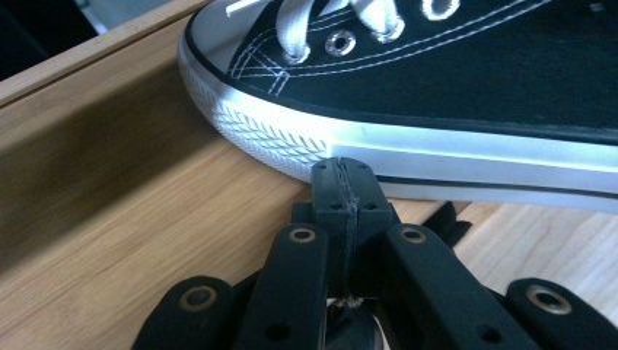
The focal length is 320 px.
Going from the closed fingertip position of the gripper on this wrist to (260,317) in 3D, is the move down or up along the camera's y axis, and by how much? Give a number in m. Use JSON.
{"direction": "down", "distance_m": 0.017}

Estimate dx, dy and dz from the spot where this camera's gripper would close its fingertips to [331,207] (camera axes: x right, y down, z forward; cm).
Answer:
(-0.5, 0.2, -3.2)

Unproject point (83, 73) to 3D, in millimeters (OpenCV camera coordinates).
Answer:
(-141, -64, 197)

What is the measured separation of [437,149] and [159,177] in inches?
4.59

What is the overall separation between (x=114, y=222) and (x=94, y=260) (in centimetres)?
1.6

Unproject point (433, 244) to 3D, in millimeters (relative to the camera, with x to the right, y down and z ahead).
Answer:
(28, 16, 70)

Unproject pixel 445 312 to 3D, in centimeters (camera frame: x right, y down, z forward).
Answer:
(2.3, 2.3, 5.2)

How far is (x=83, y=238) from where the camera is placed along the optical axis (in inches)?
5.09

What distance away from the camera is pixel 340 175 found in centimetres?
9.4

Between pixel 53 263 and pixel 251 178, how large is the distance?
85mm

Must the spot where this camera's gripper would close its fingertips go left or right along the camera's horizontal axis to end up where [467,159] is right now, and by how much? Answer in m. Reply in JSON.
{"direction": "right", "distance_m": 0.039}

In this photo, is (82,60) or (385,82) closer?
(385,82)

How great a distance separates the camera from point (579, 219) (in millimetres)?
286

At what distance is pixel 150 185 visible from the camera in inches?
5.51

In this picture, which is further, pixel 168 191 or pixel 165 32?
pixel 165 32

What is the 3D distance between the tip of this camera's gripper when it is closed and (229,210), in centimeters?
4.5

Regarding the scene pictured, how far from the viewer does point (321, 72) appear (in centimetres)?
14.0

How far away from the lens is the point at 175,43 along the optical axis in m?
0.202

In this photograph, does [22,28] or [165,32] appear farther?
[22,28]

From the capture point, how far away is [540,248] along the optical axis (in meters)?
0.278

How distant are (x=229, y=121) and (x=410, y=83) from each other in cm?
7.8

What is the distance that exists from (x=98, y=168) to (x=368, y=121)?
0.130 metres

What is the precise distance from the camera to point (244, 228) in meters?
0.121

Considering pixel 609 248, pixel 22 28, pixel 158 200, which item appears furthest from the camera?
pixel 22 28

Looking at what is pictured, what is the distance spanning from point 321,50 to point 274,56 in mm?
21

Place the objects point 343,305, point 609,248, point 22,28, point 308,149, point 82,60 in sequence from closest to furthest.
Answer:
point 343,305 < point 308,149 < point 82,60 < point 609,248 < point 22,28

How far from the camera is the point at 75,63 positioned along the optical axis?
0.637ft
